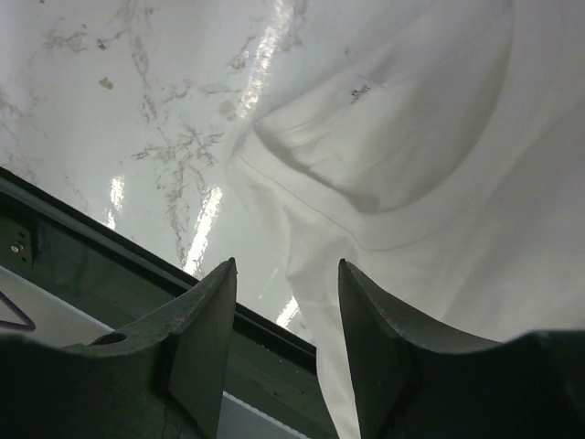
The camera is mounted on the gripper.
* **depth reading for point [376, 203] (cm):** 23
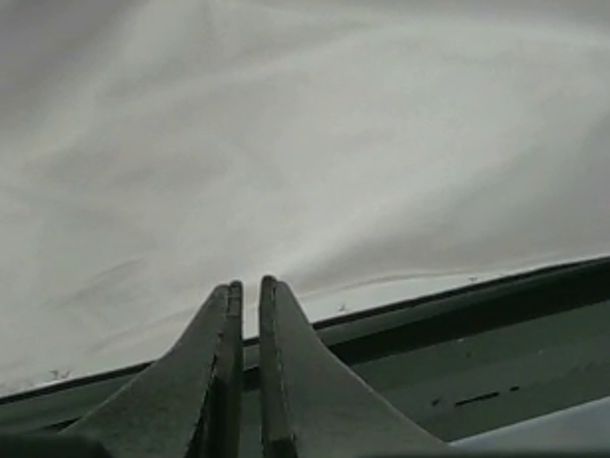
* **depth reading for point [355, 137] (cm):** 22
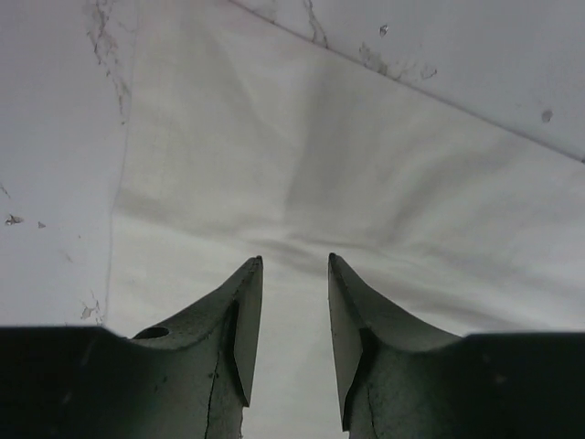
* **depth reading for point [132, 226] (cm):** 19
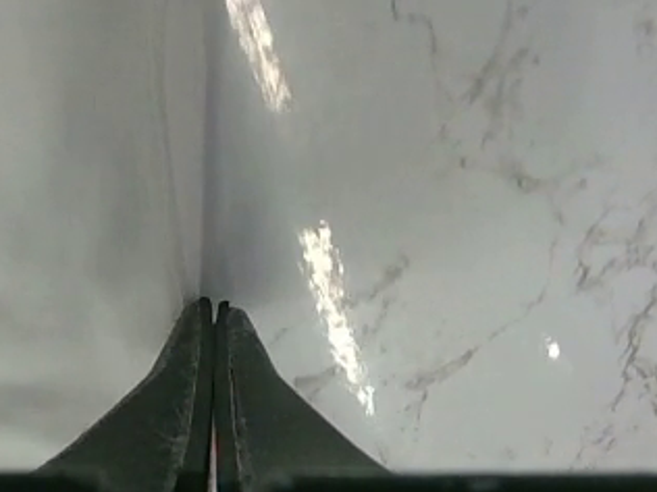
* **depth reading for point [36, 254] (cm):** 13
